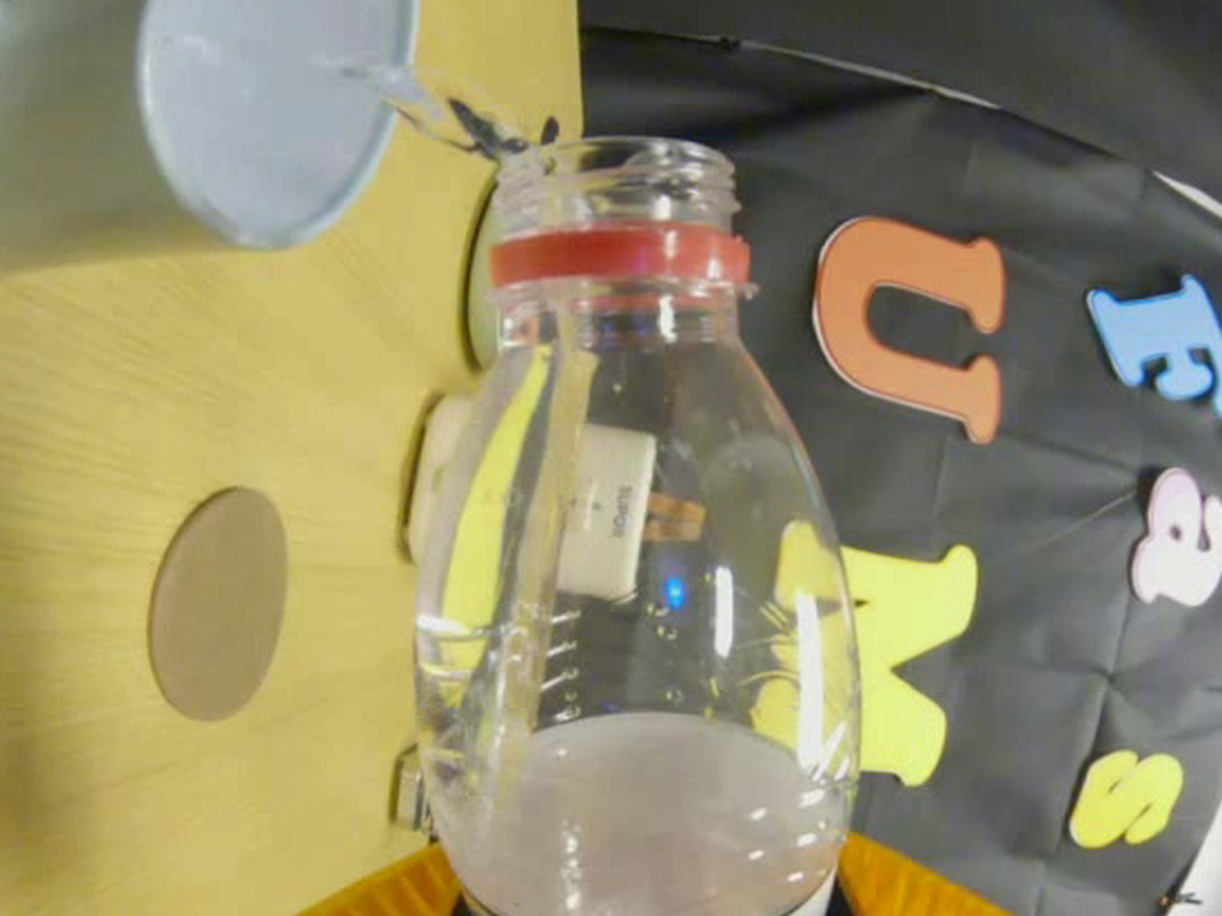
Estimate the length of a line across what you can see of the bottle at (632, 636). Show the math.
Actual size ≈ 5.9 cm
Edges: (415, 649), (853, 623)
Apparent size = √((853 − 415)² + (649 − 623)²) = 439 px
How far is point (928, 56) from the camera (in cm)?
79.4
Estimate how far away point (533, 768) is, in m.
0.09
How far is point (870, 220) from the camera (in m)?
0.88
